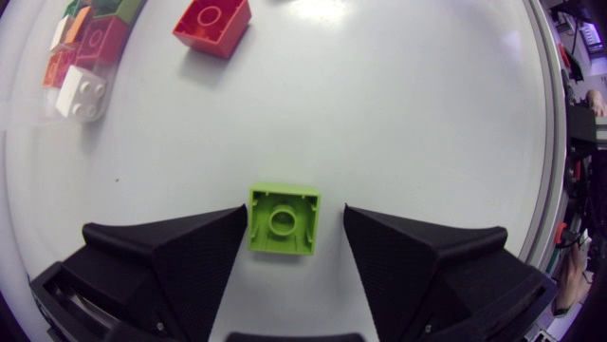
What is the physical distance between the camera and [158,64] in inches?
4.35

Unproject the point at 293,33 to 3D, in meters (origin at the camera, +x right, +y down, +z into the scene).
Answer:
(-0.001, -0.072, 0.113)

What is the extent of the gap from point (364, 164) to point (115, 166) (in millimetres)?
166

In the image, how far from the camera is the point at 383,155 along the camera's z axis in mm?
118

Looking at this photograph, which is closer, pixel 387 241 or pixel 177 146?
pixel 387 241

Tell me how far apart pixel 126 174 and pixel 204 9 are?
114 mm

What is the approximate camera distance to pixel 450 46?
117 millimetres

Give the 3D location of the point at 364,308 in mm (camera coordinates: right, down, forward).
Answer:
(51, 112, 122)

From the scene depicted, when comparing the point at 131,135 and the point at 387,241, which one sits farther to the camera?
the point at 131,135

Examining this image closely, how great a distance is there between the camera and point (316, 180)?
0.117m

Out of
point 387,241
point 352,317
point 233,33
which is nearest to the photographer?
point 387,241

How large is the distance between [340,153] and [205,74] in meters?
0.090

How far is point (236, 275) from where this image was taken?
118 millimetres

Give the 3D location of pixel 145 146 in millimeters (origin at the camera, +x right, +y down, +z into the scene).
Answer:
(-94, -5, 113)

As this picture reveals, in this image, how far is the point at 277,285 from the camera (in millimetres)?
119

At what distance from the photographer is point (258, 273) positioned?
11.8 centimetres

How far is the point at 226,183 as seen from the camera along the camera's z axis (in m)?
0.115

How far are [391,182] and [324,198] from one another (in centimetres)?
4.2

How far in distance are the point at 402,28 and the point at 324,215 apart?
5.22 inches

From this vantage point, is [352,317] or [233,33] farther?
[352,317]

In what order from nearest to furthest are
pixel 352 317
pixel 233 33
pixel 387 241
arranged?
pixel 387 241 → pixel 233 33 → pixel 352 317

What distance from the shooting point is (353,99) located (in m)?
0.116

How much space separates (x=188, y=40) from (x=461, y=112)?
18.2 cm
